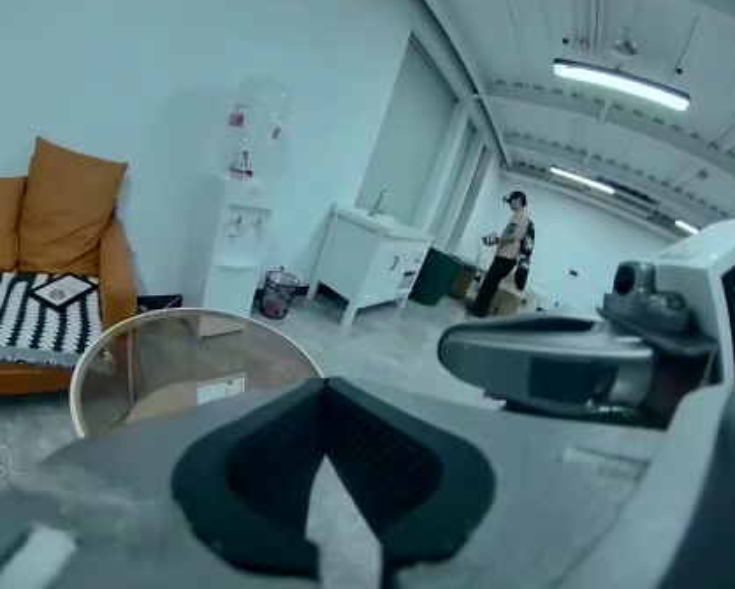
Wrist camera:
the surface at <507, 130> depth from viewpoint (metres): 3.7
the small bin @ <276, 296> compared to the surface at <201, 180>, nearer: surface at <201, 180>
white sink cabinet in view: yes
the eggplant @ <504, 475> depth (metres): no eggplant in view
